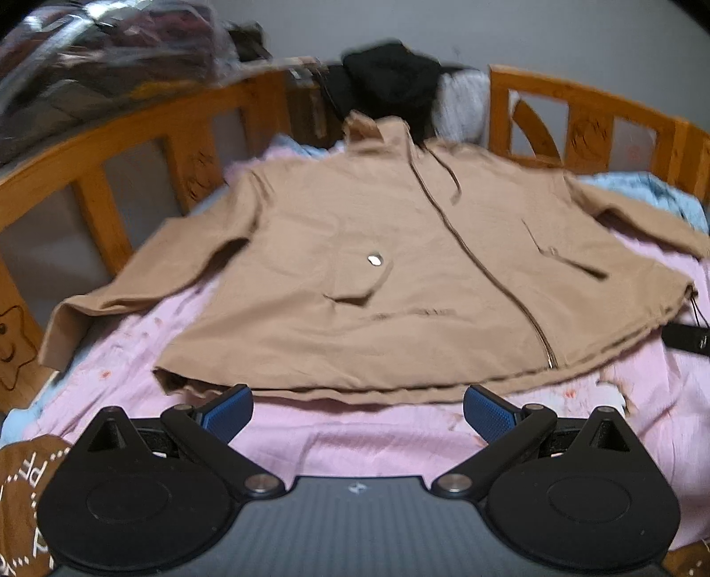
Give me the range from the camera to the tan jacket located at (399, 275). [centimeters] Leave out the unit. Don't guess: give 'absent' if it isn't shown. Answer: 35.6
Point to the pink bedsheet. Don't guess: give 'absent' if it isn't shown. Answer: (355, 430)
